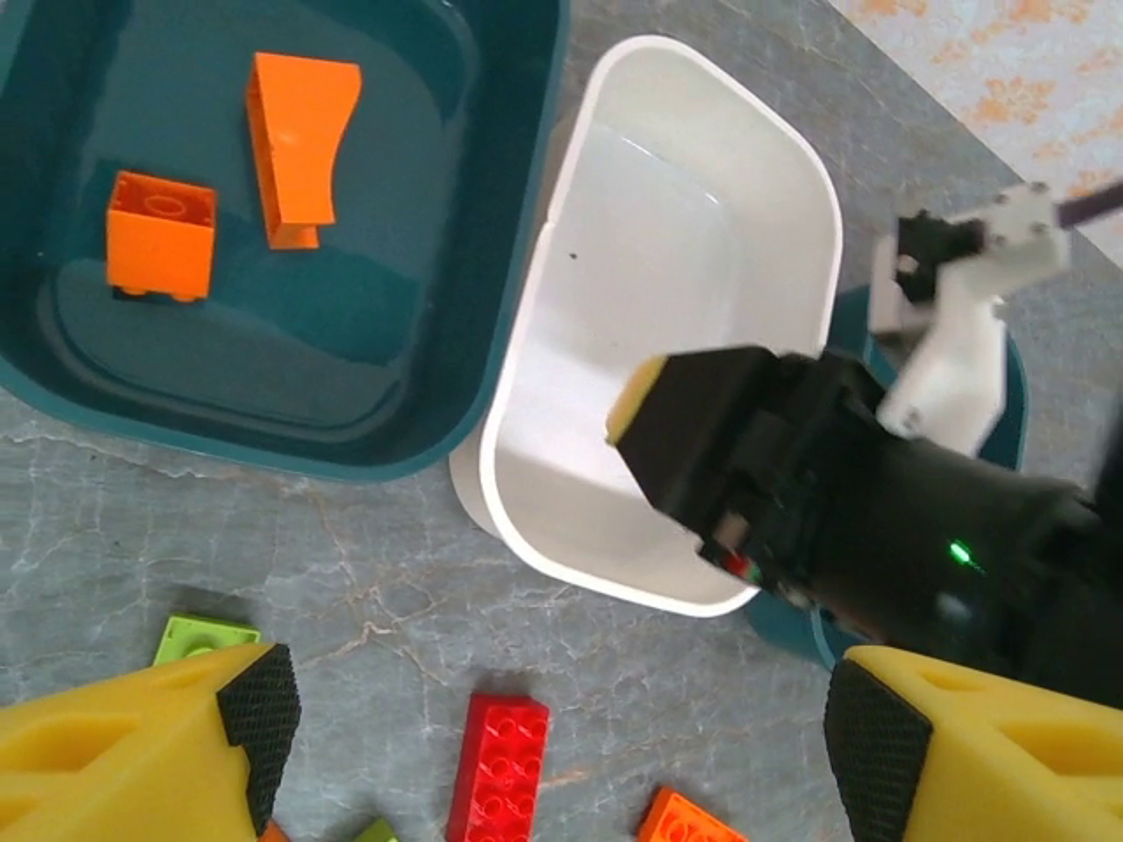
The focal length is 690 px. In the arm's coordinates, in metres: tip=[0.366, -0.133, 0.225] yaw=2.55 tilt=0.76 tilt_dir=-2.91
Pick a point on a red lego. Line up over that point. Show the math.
Red lego: pixel (500, 765)
Where the gripper would land: (276, 549)
Error right in the picture: about 0.088 m
Error up in the picture: about -0.095 m
Picture right, in the arm's axes = (cos(yaw), sin(yaw)) = (cos(2.55), sin(2.55)) = (-0.830, 0.558)
Picture up, in the arm's axes = (-sin(yaw), cos(yaw)) = (-0.558, -0.830)
Move = error right * picture right + error up * picture up = 0.088 * (-0.830, 0.558) + (-0.095) * (-0.558, -0.830) = (-0.020, 0.128) m
Goal = tip + move = (0.366, -0.133) + (-0.020, 0.128) = (0.346, -0.005) m
Distance to move = sqrt((-0.020)^2 + 0.128^2) = 0.130 m
Already lined up (within 0.02 m)? 0.130 >= 0.02, so no
